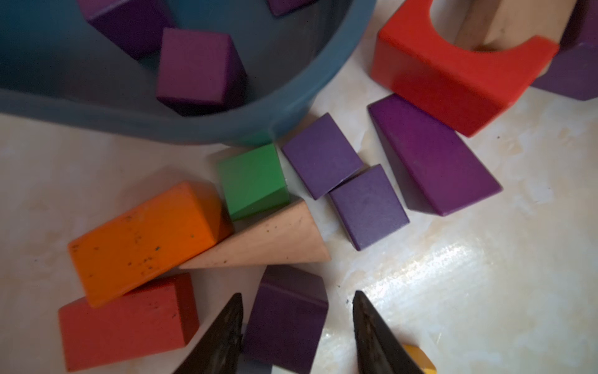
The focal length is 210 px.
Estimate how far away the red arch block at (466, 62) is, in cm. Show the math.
True size ≈ 5.6 cm
Edge pixels: (391, 16), (520, 95)
Size in the image = √((520 − 391)² + (95 − 16)²) = 151 px
Distance = focal length × true size ÷ size in the image = 210 × 5.6 ÷ 151 = 7.8 cm
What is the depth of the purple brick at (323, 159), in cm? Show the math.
True size ≈ 3.0 cm
Edge pixels: (303, 130), (340, 183)
Size in the image = √((340 − 303)² + (183 − 130)²) = 65 px
Distance = focal length × true size ÷ size in the image = 210 × 3.0 ÷ 65 = 9.7 cm
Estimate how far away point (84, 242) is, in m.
0.088
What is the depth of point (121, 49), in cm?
10.7
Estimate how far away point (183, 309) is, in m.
0.103
